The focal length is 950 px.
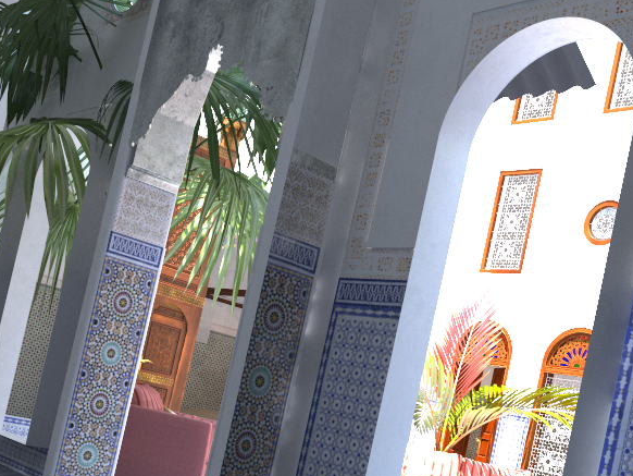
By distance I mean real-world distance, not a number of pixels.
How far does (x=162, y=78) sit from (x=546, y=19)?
68.0 inches

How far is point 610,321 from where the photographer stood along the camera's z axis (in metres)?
2.44

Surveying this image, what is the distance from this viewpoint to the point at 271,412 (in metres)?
3.33

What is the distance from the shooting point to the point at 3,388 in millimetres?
5069

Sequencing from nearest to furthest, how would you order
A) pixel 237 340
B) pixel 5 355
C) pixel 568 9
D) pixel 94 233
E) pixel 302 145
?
pixel 568 9 < pixel 237 340 < pixel 302 145 < pixel 94 233 < pixel 5 355

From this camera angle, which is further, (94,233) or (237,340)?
(94,233)

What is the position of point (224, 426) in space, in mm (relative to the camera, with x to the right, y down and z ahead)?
(-307, 629, 3134)

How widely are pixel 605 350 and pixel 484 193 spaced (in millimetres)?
6906

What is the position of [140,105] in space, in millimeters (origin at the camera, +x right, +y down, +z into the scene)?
(-768, -574, 4204)

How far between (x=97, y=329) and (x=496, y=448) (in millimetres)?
5093

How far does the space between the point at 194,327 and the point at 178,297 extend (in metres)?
0.27

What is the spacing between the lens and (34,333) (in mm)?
9175

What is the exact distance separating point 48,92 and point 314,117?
2.85 m

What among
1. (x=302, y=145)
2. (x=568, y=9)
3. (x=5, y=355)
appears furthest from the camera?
(x=5, y=355)

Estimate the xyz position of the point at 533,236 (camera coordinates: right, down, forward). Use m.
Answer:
(1.91, 0.01, 8.67)

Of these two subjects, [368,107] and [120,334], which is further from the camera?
[120,334]

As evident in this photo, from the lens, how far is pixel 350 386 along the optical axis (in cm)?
316

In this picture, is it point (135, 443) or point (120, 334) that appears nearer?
point (120, 334)

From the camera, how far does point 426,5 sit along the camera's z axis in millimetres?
3421

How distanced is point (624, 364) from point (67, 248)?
4.66 metres

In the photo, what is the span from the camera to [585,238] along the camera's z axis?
828 centimetres

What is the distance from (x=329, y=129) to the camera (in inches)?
138

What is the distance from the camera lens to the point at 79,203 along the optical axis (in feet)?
15.9
